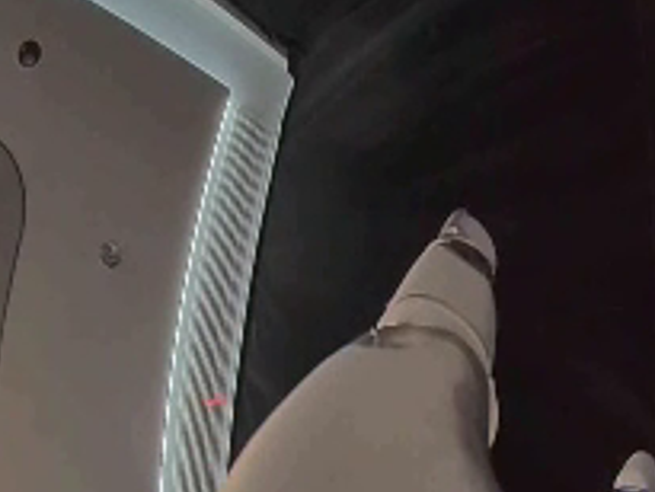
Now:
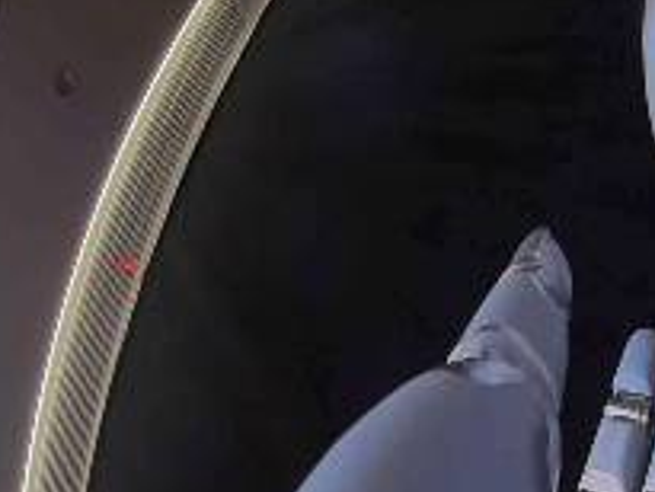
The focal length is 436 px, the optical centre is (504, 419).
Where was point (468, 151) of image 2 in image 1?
[527, 185]
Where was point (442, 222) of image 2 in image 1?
[519, 268]
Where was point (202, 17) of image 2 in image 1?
[227, 145]
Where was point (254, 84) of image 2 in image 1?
[293, 190]
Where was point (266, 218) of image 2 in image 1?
[339, 319]
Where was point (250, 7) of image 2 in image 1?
[270, 118]
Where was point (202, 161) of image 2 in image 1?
[262, 280]
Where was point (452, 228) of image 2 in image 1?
[531, 271]
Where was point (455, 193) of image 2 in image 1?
[525, 233]
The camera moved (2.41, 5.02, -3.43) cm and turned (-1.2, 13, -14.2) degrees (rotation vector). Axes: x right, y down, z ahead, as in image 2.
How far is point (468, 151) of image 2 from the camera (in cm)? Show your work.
In image 1: (527, 185)
Lens distortion: too large to triangulate
Depth ≈ 68.6 cm
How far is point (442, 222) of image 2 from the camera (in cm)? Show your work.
In image 1: (519, 268)
Lens distortion: too large to triangulate
Depth ≈ 66.8 cm
